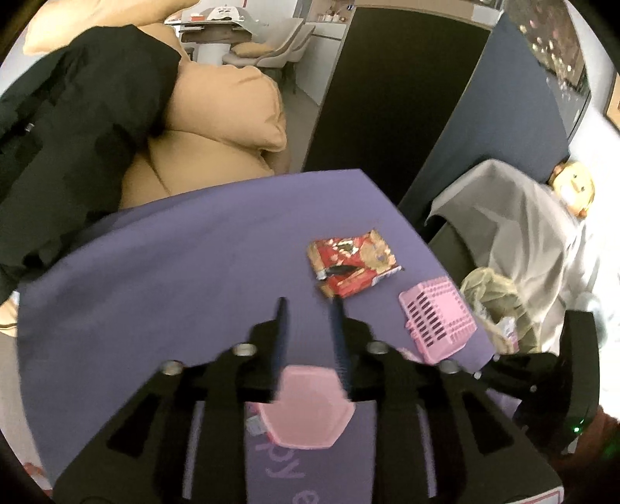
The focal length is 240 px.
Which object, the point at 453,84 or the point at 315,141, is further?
the point at 315,141

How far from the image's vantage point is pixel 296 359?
0.177 m

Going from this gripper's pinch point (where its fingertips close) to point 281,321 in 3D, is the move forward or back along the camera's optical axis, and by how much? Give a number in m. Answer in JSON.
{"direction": "back", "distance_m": 0.034}

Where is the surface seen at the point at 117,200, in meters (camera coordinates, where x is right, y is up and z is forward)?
(-0.237, 0.060, 0.223)

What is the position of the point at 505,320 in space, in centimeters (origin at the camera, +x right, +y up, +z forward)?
(33.1, -12.2, 28.0)

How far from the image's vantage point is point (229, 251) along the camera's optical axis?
225mm

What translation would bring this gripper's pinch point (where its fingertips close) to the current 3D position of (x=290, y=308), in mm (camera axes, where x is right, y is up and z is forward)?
(-15, -19, 74)

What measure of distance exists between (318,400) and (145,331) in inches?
5.87

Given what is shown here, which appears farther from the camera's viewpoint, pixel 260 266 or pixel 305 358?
pixel 260 266

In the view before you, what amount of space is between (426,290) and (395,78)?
423 mm

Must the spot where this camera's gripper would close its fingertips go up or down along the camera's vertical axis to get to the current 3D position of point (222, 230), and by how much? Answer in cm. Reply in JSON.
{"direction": "up", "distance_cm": 5.3}

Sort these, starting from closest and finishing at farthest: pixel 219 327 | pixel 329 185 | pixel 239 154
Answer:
pixel 219 327, pixel 329 185, pixel 239 154

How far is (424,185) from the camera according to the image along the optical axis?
1.297 feet

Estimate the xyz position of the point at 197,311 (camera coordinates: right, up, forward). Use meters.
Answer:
(-0.093, -0.054, 0.183)

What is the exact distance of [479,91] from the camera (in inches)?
9.27

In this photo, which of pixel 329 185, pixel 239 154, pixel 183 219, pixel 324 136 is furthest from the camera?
pixel 324 136

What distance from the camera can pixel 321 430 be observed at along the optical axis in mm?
119

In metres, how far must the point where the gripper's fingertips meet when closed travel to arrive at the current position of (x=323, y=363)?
0.078

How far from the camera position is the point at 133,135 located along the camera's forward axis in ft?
0.837

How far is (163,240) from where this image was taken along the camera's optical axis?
212mm

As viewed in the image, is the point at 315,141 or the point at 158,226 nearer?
the point at 158,226

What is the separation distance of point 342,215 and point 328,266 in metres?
0.099

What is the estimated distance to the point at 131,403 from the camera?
0.044m

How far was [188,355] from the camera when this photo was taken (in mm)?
158

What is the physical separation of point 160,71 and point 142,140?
158mm

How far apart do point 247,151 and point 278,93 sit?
0.392 feet

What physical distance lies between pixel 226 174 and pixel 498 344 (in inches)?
18.52
